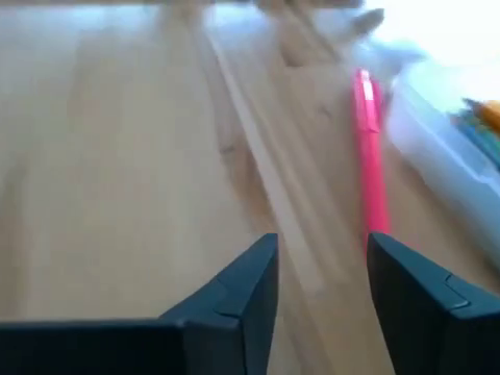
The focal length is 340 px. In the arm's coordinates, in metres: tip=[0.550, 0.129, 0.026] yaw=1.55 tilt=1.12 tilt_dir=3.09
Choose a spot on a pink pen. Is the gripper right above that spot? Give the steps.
Pink pen: pixel (370, 156)
Going straight down, the gripper lands at: (314, 282)
Gap right in the picture ≈ 0.029 m
Gap up in the picture ≈ 0.063 m
Picture right, in the arm's axes = (cos(yaw), sin(yaw)) = (cos(1.55), sin(1.55)) = (0.021, 1.000)
Picture up, in the arm's axes = (-sin(yaw), cos(yaw)) = (-1.000, 0.021)
Move = gap right * picture right + gap up * picture up = 0.029 * (0.021, 1.000) + 0.063 * (-1.000, 0.021) = (-0.062, 0.030) m
Goal = tip + move = (0.550, 0.129) + (-0.062, 0.030) = (0.488, 0.159) m
Distance to move = sqrt((-0.062)^2 + 0.030^2) = 0.069 m
Lined up (within 0.02 m)? 0.069 >= 0.02, so no
